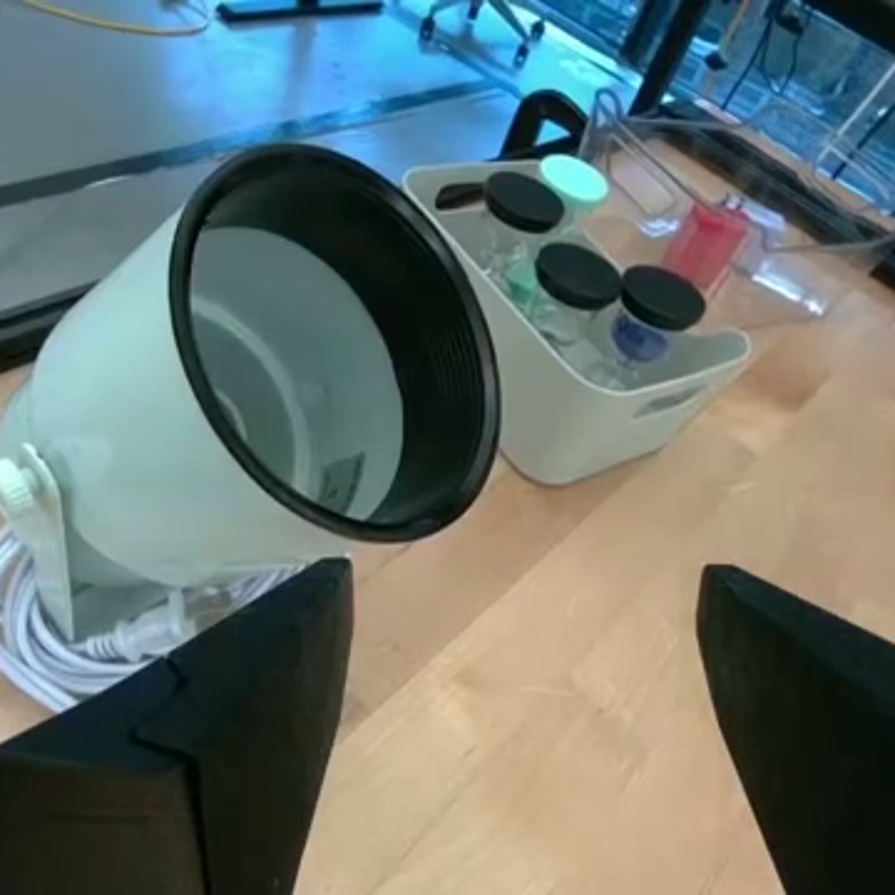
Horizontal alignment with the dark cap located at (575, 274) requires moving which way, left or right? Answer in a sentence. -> The dark cap located at (575, 274) lies to the gripper's right.
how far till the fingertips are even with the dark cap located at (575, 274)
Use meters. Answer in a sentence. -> To be level with the dark cap located at (575, 274), the gripper must still advance 0.313 m.
